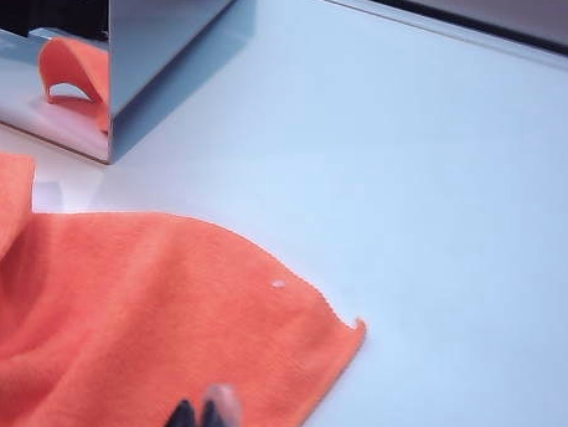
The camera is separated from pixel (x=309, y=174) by 34.3 centimeters.
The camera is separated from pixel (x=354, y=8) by 43.7 centimeters.
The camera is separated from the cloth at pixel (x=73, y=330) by 26.6 centimeters.
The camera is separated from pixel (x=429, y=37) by 42.2 centimeters.
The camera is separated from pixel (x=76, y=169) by 33.4 centimeters.
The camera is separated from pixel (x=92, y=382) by 23.6 centimeters.
